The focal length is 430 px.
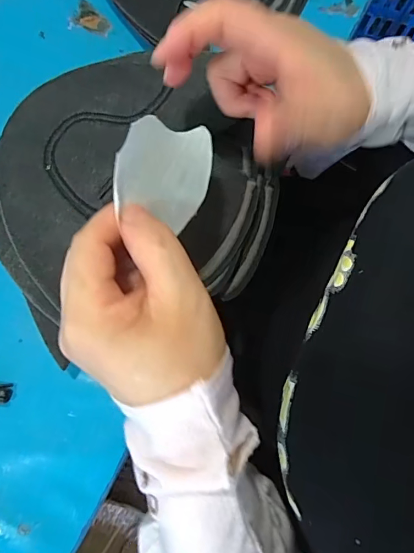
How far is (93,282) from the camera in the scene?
184 mm

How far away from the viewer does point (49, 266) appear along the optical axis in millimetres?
270

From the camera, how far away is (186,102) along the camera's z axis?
0.982 ft

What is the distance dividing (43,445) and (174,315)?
0.187 m

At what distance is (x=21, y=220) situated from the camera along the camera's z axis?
0.279m

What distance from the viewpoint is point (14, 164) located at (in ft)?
0.952

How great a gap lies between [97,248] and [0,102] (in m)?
0.245

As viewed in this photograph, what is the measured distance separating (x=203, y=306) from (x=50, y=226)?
0.143 metres

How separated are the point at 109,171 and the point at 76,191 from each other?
0.086ft

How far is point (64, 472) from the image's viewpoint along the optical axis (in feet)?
0.985

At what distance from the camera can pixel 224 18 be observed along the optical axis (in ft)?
0.676

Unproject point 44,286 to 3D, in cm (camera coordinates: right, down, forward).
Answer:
(-10.5, 0.5, 26.6)

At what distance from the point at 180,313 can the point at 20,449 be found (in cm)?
19.8

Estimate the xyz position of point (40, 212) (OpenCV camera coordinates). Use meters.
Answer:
(-0.115, -0.045, 0.282)

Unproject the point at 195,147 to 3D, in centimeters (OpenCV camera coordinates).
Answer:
(-0.8, -7.8, 24.8)

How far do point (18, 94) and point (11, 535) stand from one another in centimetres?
33.9

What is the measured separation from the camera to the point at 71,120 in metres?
0.299

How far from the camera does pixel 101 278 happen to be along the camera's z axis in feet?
0.615
